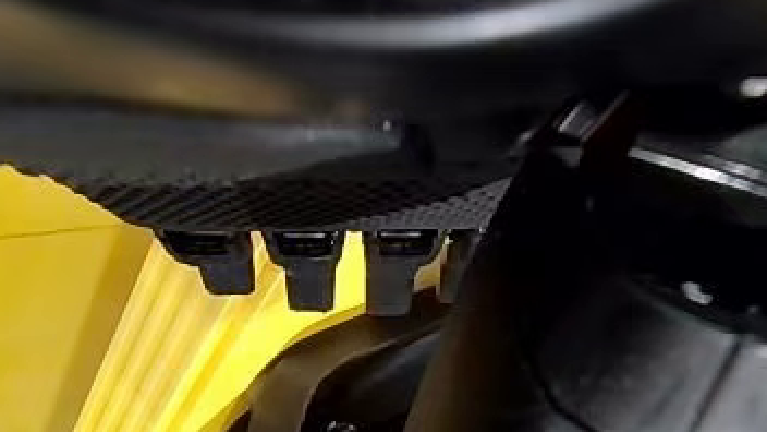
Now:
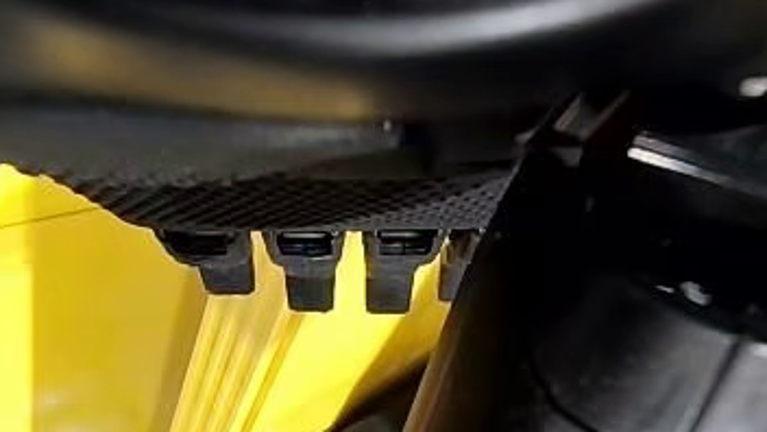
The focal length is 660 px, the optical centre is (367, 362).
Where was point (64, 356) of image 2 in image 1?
out of view
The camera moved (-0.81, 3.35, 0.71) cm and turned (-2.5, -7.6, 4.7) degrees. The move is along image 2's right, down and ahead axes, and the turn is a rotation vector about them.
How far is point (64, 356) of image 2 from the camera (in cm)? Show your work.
Match in image 1: out of view, so can't triangulate
Depth by eye: about 85.8 cm
